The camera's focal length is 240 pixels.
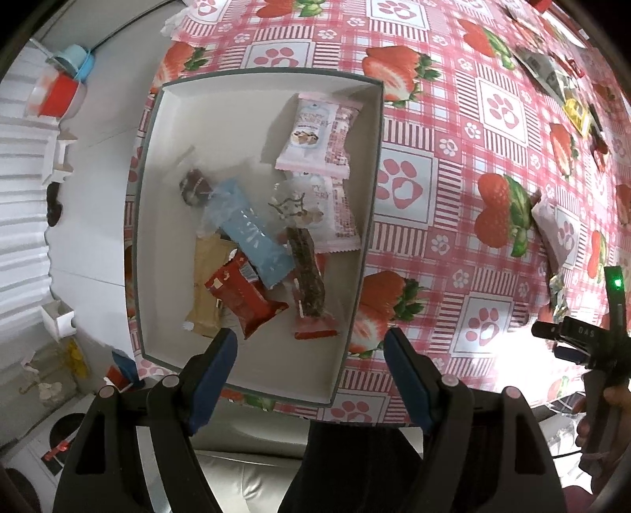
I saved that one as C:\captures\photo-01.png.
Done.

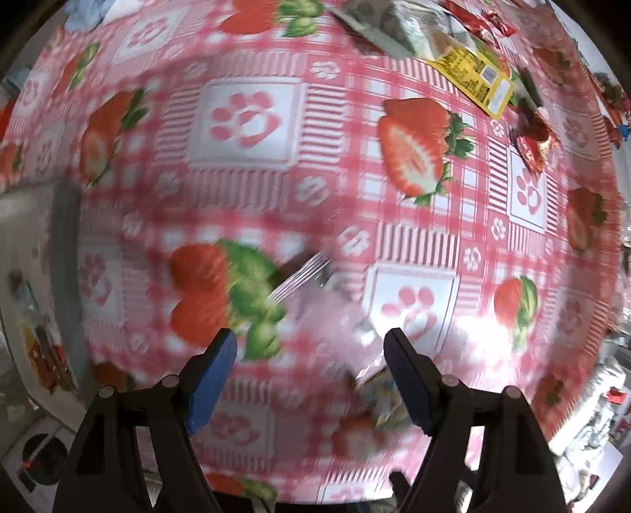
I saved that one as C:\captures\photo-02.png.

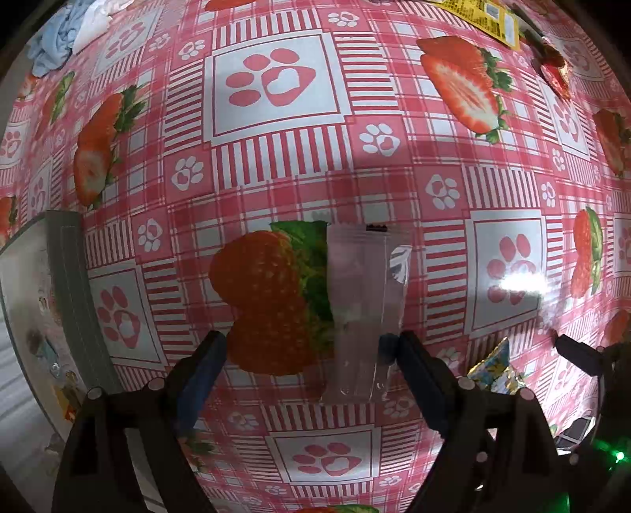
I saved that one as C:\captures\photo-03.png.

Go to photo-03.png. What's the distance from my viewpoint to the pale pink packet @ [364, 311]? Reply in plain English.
Maybe 0.102 meters.
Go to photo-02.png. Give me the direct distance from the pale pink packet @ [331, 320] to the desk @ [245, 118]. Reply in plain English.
0.145 meters or so.
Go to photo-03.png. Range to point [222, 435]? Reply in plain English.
Maybe 0.134 meters.
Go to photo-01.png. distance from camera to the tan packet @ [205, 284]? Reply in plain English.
About 0.209 meters.
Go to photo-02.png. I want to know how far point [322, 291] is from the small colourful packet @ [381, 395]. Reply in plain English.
Looks like 0.102 meters.
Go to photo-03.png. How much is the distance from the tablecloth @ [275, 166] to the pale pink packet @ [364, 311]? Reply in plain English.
Somewhere around 0.076 meters.
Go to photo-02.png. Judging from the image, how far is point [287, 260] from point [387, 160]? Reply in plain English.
Looks like 0.092 meters.
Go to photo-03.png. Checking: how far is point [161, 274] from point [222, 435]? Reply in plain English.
It comes to 0.118 meters.
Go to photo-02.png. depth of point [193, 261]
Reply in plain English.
Close to 0.147 meters.
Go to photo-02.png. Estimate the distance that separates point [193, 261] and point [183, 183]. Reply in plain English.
roughly 0.052 meters
